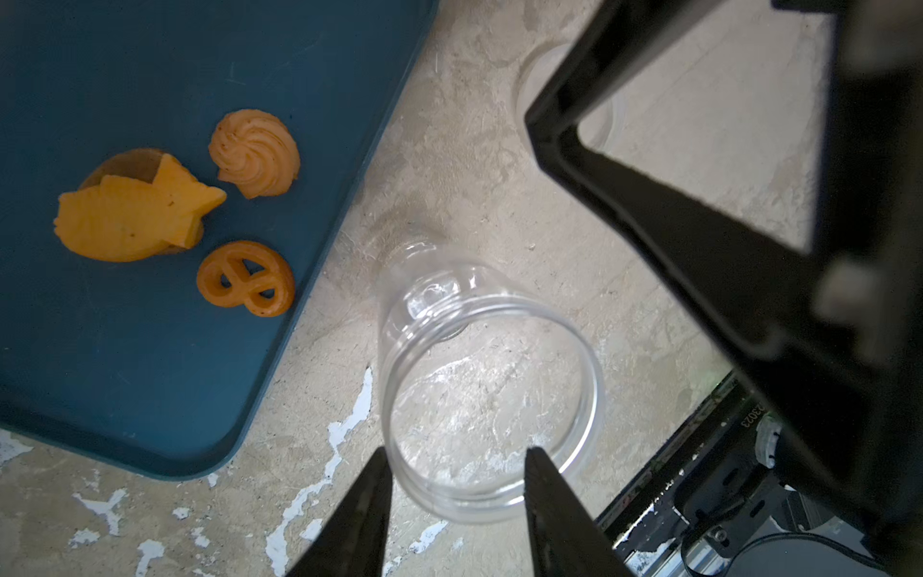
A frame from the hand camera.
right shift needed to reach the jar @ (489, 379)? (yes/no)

Yes

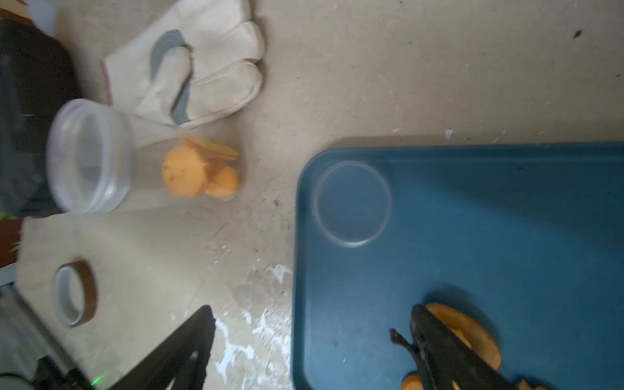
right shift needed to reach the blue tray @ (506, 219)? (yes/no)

Yes

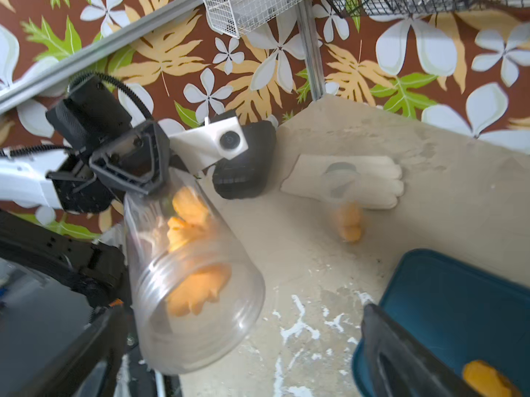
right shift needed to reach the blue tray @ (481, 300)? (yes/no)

Yes

